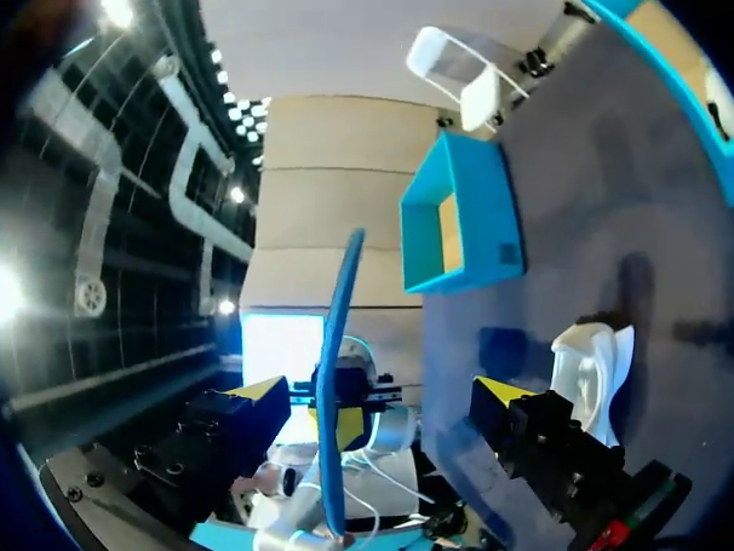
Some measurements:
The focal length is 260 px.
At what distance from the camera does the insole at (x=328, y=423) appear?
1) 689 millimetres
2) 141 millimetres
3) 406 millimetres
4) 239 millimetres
2)
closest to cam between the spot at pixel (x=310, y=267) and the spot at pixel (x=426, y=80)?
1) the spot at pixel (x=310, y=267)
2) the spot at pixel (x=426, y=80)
2)
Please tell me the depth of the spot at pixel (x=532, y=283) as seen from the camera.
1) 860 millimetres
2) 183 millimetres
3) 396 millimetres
3)
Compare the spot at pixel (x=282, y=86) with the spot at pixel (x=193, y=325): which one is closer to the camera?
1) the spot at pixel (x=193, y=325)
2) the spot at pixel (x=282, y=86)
2)
